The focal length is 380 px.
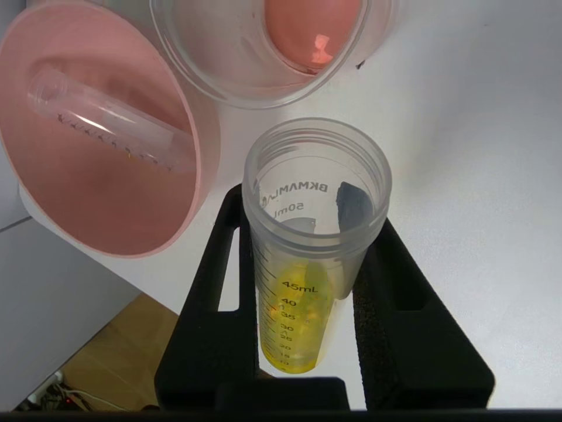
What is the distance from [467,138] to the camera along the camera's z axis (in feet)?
0.721

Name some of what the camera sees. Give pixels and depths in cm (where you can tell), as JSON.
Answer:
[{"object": "pink bowl", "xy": [71, 199], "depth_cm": 26.2}, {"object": "beaker", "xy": [225, 70]}]

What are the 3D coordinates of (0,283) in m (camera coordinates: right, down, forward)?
(-0.312, 0.080, 0.407)

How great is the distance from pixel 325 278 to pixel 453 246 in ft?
0.594

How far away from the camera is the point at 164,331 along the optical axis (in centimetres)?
161.2

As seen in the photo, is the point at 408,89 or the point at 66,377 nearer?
the point at 408,89

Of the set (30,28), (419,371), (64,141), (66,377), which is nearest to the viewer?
(419,371)

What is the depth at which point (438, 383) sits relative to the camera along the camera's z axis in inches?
2.54

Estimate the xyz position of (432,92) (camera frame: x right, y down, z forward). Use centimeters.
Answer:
(8.6, -6.7, 21.6)

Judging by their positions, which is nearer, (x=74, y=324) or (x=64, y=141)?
(x=64, y=141)

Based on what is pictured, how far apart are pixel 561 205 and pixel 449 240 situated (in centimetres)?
6.2

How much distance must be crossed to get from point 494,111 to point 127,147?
0.221 meters

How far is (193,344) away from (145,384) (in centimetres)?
204.6

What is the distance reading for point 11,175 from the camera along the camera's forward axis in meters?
0.348

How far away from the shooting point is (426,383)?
65 millimetres

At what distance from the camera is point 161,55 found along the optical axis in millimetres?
175

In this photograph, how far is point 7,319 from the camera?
45.0 centimetres

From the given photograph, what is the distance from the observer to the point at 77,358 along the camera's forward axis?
1955mm
